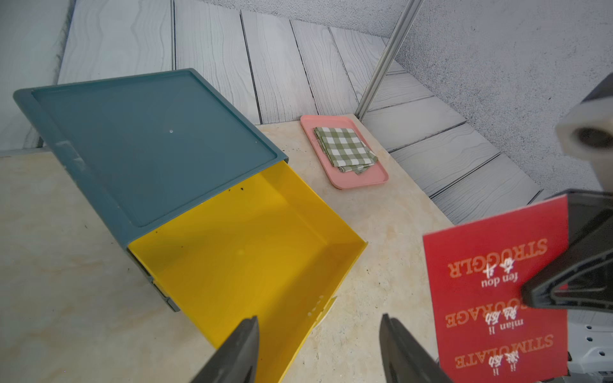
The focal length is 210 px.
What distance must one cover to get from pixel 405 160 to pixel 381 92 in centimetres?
26.2

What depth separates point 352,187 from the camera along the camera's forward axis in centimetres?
62.8

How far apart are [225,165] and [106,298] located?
11.01 inches

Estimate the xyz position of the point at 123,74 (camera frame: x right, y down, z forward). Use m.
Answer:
(-0.371, -0.233, 0.416)

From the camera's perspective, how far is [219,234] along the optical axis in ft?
0.862

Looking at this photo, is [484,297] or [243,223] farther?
[243,223]

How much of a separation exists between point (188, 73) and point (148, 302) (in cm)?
33.0

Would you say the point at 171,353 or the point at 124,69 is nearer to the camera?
the point at 171,353

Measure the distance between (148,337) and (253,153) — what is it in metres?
0.294

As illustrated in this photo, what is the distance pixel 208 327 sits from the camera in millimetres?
212

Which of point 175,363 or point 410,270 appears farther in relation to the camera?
point 410,270

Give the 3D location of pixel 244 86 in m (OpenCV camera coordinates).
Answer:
(-0.184, -0.290, 0.568)

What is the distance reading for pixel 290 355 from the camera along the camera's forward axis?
209 millimetres

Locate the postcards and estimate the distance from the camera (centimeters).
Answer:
[491,298], 15.2 centimeters

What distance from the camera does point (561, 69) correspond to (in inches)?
18.84

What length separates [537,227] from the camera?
0.464 ft

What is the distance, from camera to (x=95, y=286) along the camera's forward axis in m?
0.322

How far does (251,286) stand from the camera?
249 mm
